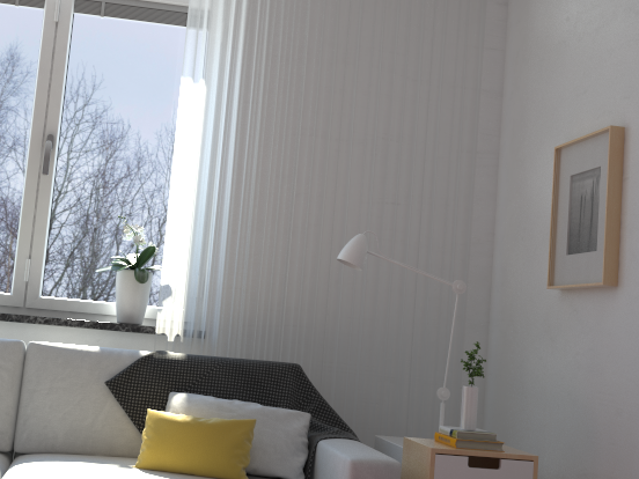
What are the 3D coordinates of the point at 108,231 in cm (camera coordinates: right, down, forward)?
(-91, -3, 440)

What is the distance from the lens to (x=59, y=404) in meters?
3.67

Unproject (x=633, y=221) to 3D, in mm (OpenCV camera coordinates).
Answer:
(989, -58, 3308)

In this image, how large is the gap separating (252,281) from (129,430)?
2.68 feet

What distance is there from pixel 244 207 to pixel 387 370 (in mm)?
894

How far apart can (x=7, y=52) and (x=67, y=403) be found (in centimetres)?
163

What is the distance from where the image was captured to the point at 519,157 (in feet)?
14.1

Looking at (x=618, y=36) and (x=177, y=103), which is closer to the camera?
(x=618, y=36)

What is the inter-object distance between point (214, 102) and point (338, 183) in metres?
0.62

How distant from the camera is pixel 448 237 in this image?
172 inches

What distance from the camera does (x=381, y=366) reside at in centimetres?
425

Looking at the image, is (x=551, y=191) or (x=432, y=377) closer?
(x=551, y=191)

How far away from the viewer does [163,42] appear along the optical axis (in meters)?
4.51

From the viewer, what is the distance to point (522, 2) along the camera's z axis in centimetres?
441

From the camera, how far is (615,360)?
3.34 meters

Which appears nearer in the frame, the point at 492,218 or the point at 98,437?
the point at 98,437

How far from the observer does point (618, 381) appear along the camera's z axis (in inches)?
130

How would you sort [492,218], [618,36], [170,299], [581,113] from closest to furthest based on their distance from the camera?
[618,36], [581,113], [170,299], [492,218]

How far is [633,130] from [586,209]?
0.33 m

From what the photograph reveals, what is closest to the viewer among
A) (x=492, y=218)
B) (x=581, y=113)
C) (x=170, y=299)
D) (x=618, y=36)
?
(x=618, y=36)

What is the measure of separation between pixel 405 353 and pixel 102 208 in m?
1.43

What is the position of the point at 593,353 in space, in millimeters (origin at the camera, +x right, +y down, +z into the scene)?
(908, 378, 3493)

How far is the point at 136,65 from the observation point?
448 centimetres
